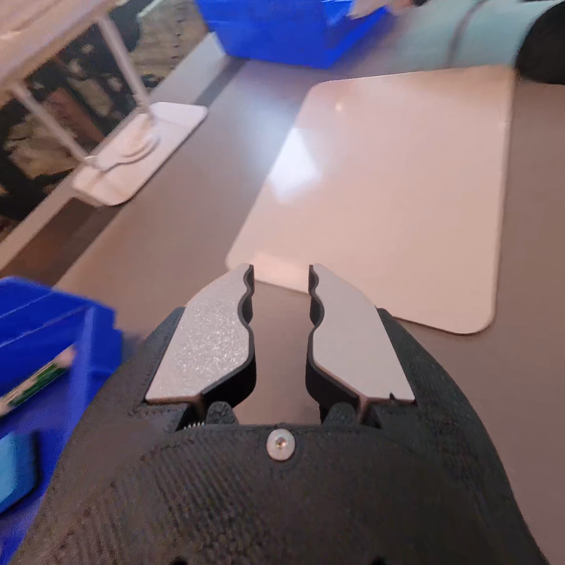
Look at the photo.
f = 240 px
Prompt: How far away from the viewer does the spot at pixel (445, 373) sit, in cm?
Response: About 7.0cm from the camera.

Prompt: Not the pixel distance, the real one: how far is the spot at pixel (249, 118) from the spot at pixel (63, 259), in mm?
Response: I'd say 337mm.

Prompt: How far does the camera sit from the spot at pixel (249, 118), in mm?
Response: 359mm, roughly.

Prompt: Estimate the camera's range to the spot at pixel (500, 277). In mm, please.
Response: About 179mm from the camera.

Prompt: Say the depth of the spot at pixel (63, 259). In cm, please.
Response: I'd estimate 33.3cm.

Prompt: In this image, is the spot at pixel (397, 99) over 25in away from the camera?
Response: no

